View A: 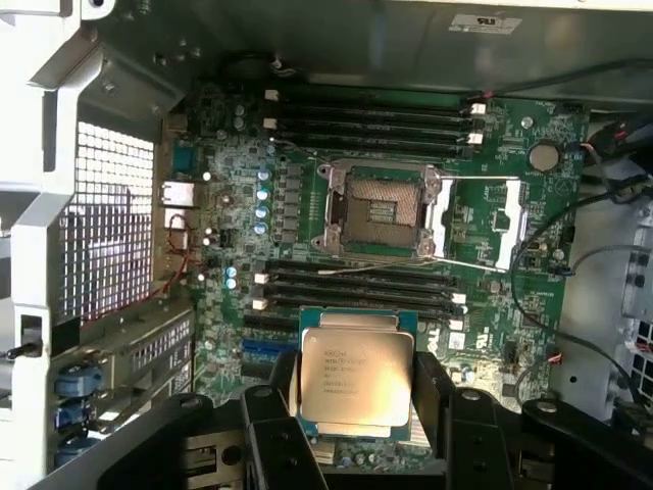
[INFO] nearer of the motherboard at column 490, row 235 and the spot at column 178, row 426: the spot at column 178, row 426
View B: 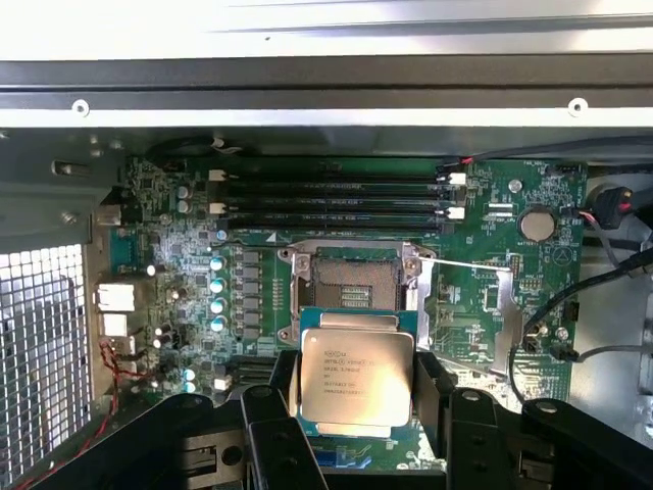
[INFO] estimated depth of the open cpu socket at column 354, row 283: 10.4 inches
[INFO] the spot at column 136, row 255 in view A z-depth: 10.7 inches
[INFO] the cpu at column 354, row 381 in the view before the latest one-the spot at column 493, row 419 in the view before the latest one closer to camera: the spot at column 493, row 419 in the view before the latest one
